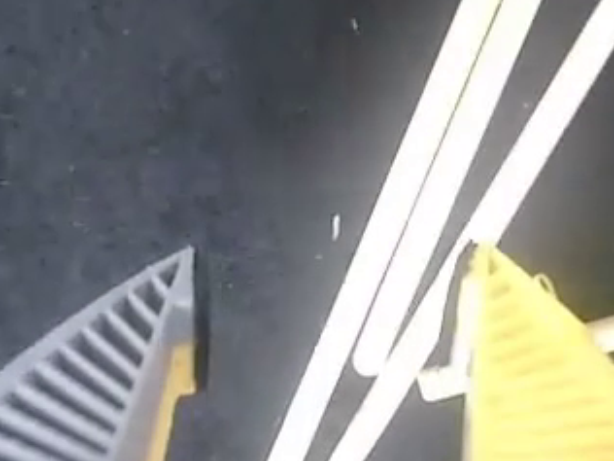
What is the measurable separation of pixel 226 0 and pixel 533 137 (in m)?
0.06

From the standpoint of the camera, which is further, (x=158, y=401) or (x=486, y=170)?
(x=486, y=170)

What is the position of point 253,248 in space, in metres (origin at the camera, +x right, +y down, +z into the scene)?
(-0.010, 0.003, 0.159)

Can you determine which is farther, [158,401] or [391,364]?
[391,364]

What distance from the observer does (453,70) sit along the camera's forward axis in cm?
14.9

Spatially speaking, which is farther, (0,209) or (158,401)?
(0,209)

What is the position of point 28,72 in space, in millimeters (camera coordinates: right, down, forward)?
(-50, -28, 156)

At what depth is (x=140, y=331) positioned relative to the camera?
0.11 m

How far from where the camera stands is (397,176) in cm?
15.4

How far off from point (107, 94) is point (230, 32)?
0.98 inches

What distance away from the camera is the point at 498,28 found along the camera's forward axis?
0.15 meters

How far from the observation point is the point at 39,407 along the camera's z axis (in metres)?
0.10

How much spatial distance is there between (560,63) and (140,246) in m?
0.08

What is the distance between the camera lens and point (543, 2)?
14.6cm

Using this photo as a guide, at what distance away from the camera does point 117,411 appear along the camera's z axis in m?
0.10

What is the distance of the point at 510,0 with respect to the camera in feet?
0.48

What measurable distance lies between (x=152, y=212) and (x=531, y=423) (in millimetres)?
85

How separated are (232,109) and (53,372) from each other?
66 mm

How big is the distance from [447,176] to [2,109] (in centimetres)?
8.1

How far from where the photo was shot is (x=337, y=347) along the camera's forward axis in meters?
0.16

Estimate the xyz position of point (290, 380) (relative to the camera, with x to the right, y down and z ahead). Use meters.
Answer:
(-0.003, 0.027, 0.164)
